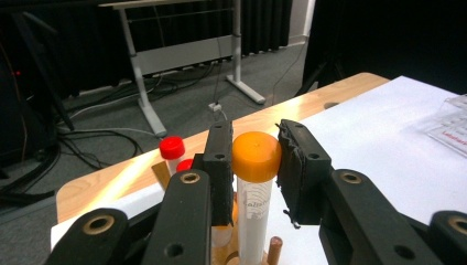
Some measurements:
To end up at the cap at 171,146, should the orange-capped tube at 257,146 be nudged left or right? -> Left.
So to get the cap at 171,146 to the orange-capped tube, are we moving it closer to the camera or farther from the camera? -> Closer.
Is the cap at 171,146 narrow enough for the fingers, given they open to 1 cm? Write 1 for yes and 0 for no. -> 0
